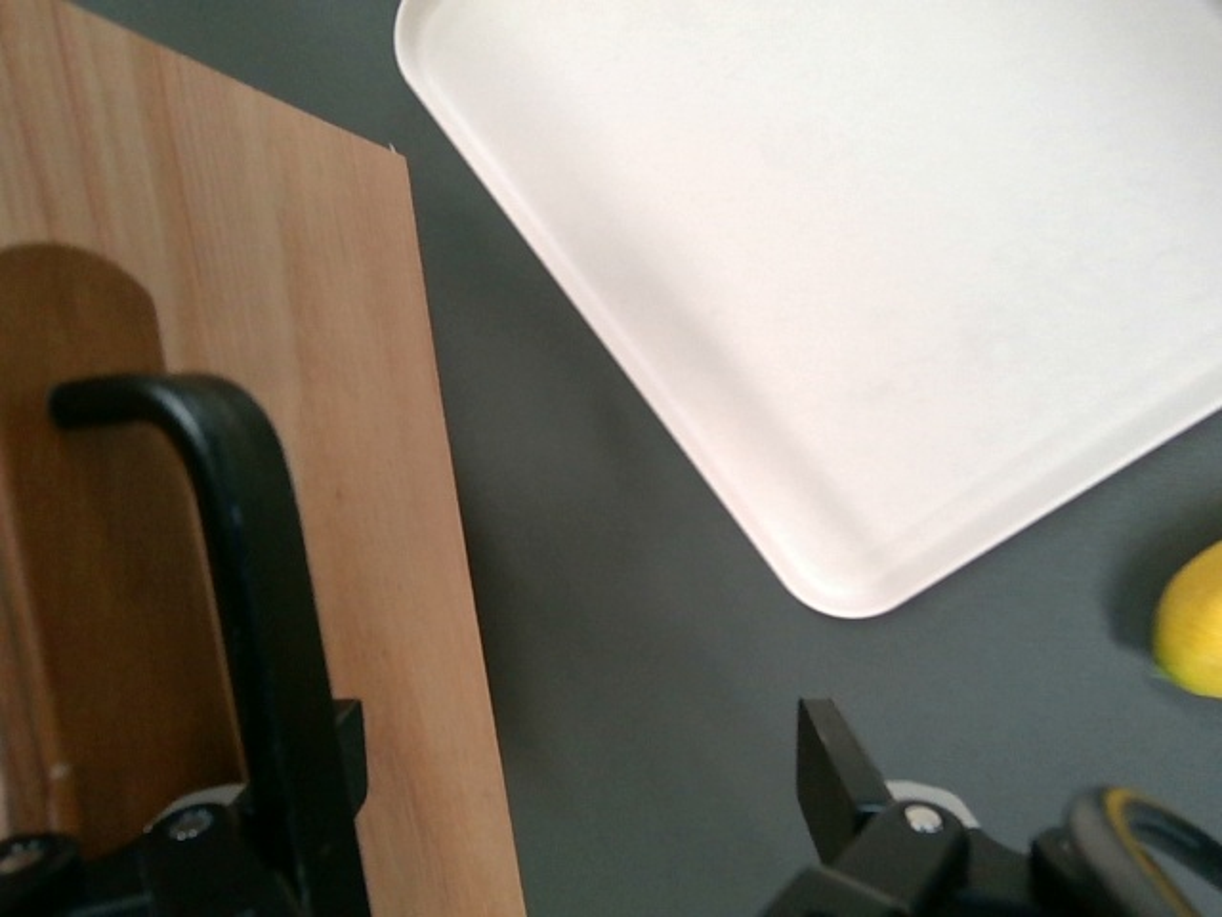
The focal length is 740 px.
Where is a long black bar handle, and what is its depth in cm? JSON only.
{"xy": [222, 434], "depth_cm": 10.2}
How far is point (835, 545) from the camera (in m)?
0.340
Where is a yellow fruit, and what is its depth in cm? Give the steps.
Location: (1190, 606)
Edges: (1187, 562), (1187, 690)
Size in pixels = 690 − 562 = 128 px
Actual size ≈ 4.8 cm
Distance = focal length × actual size / size in pixels = 740 × 4.8 / 128 = 27.8 cm
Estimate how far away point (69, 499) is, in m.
0.122
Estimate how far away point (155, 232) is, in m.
0.149
